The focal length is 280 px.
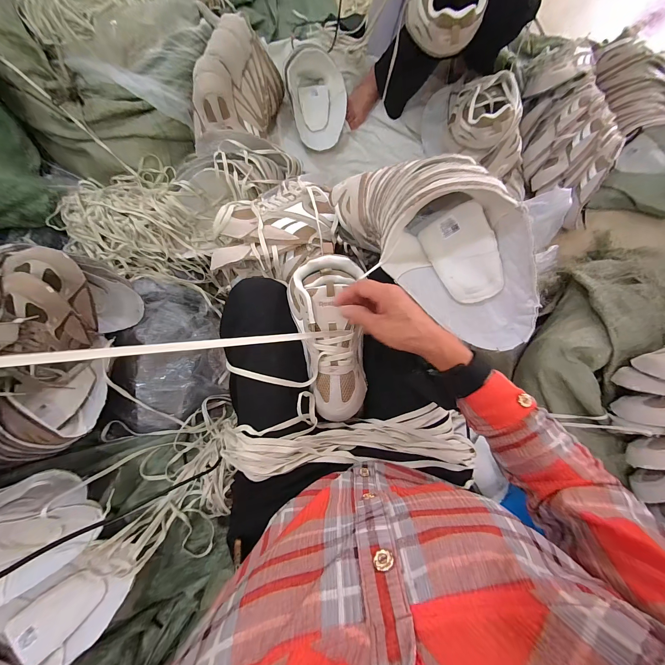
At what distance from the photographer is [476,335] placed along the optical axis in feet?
1.338

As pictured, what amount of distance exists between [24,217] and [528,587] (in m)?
1.074

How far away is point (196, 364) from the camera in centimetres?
64.3

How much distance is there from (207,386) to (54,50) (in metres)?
0.982

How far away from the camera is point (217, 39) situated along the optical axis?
0.675 meters

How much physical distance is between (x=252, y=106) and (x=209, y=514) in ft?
3.293

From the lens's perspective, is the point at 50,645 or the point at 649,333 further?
the point at 649,333

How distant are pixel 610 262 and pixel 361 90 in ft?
2.928

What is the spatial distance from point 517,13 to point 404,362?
2.629 ft

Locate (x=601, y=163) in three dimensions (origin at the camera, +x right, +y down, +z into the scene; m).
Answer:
(0.725, -0.456, 0.763)

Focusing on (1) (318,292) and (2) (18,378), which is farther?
(2) (18,378)

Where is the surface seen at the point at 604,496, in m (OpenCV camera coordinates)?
(0.228, 0.138, 0.237)

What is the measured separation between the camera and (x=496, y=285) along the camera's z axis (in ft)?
1.254

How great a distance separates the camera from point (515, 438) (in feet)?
0.920

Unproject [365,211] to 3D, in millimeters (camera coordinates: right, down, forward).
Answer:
(55, -203, 474)

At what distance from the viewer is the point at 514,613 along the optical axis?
5.60 inches

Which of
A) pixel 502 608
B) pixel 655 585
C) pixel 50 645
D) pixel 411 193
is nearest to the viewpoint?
pixel 502 608

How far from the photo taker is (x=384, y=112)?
3.006 feet

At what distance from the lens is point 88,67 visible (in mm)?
724

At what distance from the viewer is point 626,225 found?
2.949ft

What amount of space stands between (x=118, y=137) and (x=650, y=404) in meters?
1.374

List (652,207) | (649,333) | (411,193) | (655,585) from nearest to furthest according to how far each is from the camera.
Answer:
(655,585)
(411,193)
(649,333)
(652,207)
